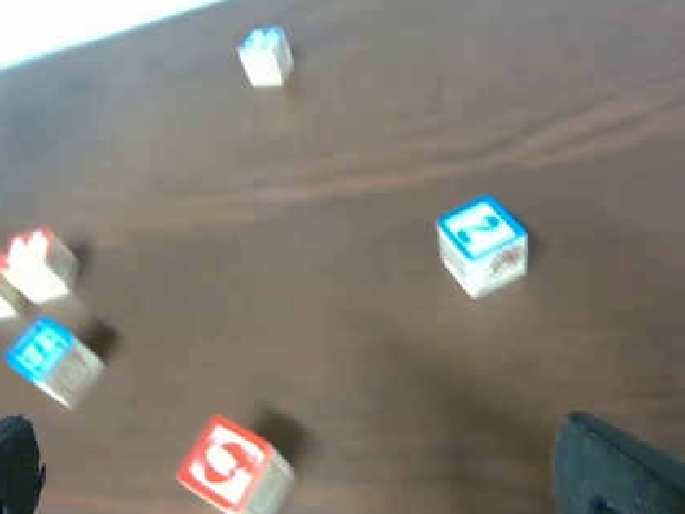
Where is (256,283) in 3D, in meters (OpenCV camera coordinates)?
(-0.049, 0.015, 0.300)

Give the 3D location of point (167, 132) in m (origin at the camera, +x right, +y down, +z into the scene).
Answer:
(-0.144, -0.102, 0.422)

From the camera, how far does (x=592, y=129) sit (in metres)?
0.315

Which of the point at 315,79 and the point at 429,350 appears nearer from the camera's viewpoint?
the point at 429,350

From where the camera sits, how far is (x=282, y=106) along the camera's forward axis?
0.404m

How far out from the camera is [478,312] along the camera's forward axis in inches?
10.17

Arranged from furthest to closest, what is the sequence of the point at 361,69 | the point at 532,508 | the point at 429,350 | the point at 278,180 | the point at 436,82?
the point at 361,69 → the point at 436,82 → the point at 278,180 → the point at 429,350 → the point at 532,508

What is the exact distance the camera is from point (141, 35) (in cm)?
56.0

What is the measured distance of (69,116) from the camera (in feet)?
1.588

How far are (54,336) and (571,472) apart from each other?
0.262 m

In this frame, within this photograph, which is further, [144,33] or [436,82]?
[144,33]

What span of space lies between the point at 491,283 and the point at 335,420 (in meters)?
0.098

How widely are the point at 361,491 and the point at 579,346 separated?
11.2 centimetres

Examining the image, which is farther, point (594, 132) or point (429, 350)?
point (594, 132)

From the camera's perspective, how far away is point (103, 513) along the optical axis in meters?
0.234

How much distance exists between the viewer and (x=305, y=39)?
1.510 feet

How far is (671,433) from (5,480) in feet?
0.725

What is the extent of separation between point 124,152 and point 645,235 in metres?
0.363

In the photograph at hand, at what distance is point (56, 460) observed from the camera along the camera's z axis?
0.841 feet

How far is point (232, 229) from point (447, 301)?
0.472 feet

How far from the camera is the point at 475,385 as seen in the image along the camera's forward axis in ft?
0.776

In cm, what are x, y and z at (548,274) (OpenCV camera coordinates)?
(9.7, 0.9, 26.3)

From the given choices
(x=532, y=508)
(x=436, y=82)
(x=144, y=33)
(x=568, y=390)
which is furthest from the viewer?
(x=144, y=33)
